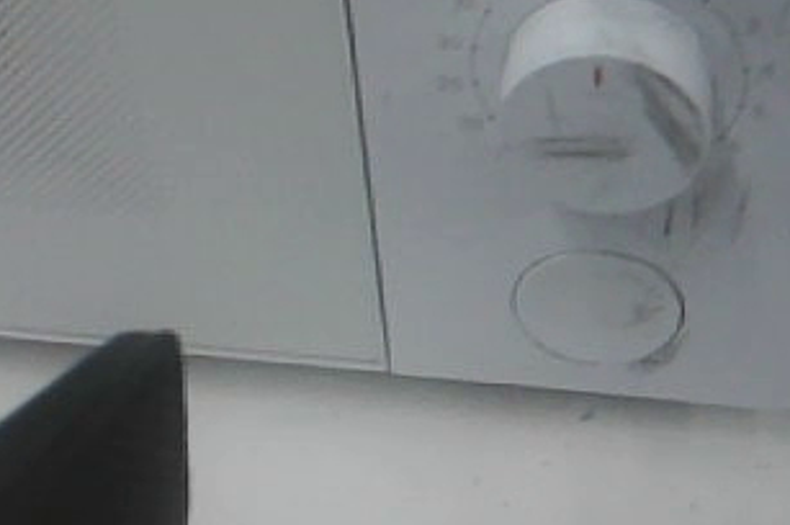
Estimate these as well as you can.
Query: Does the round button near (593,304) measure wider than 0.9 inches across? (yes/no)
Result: Yes.
